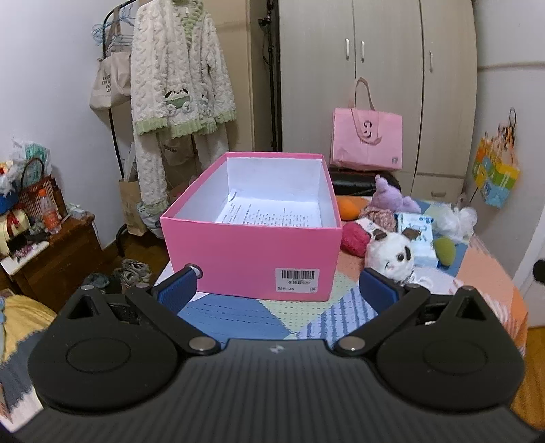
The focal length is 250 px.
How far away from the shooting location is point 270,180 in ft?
1.732

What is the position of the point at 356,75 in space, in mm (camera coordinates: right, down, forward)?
(371, -611, 1000)

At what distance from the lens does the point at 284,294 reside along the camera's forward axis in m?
0.297

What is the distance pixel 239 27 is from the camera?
1043 mm

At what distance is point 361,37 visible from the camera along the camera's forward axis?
91.0 cm

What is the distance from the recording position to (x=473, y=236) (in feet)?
1.329

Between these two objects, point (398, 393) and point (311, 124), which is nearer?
point (398, 393)

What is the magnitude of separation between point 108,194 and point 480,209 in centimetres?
204.8

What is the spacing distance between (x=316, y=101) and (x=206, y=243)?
3.313ft

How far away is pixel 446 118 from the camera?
1005 millimetres

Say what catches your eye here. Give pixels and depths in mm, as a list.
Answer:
- glossy pink cardboard box (250, 252): 270 mm

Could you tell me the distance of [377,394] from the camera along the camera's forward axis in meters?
0.040

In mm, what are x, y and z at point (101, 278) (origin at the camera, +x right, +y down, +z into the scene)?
(-667, 264, 784)

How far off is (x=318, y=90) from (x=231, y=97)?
0.407m

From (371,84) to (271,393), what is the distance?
1.226 m

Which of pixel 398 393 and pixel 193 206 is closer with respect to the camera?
pixel 398 393

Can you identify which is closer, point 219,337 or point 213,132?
point 219,337

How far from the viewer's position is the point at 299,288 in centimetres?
29.0
